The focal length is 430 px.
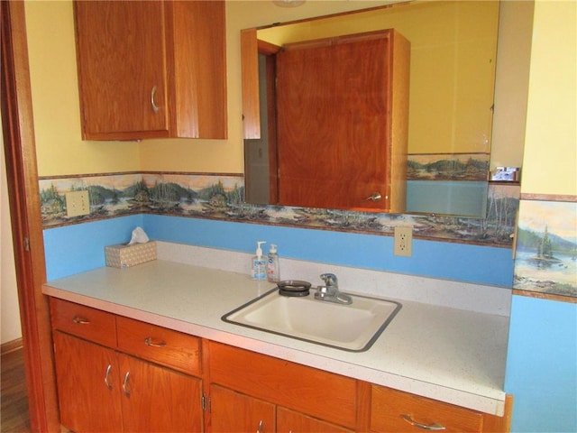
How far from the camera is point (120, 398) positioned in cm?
179

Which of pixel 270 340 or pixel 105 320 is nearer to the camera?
pixel 270 340

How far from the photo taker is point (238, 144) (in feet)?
6.72

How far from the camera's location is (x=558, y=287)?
3.18 feet

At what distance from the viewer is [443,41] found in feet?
5.06

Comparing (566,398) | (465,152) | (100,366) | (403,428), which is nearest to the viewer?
(566,398)

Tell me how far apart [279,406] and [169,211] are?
1.30 metres

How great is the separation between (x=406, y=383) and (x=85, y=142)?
5.93 feet

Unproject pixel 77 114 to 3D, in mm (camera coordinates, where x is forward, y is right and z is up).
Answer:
(2059, -1005, 489)

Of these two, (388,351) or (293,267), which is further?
(293,267)

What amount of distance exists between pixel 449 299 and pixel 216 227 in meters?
1.14

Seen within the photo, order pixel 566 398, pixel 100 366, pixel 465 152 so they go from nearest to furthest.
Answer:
pixel 566 398 → pixel 465 152 → pixel 100 366

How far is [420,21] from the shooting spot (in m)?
1.57

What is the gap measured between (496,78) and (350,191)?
0.67 m

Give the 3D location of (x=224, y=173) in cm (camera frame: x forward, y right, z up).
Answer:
(211, -31, 21)

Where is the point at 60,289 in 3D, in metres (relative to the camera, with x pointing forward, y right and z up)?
(1.89, -1.00, -0.32)

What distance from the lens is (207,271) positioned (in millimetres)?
2104

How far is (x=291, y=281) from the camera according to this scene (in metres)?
1.83

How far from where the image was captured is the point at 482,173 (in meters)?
1.52

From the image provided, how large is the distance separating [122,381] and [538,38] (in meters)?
1.82

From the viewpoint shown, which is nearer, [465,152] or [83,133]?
[465,152]

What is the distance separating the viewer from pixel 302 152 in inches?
75.1

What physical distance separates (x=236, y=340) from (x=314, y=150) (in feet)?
2.90
